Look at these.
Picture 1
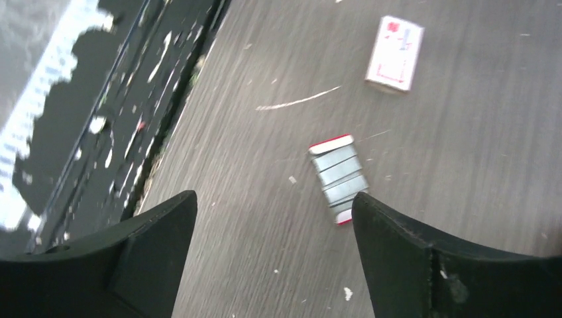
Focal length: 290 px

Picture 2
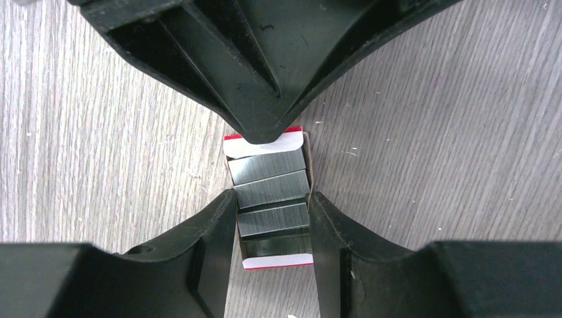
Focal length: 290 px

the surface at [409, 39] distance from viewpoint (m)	0.13
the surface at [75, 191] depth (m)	0.16
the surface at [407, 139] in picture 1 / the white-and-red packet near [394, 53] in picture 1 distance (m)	0.08
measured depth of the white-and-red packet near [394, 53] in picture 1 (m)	0.26
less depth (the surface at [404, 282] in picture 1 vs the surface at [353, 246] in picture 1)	surface at [404, 282] in picture 1
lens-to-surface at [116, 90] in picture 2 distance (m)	0.15
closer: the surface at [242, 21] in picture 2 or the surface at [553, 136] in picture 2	surface at [242, 21] in picture 2
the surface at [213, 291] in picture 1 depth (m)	0.24
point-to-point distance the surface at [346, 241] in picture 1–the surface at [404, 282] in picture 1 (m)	0.16
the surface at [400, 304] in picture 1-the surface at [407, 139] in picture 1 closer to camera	surface at [400, 304] in picture 1
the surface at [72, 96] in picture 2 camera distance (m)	0.15
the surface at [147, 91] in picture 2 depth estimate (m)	0.14
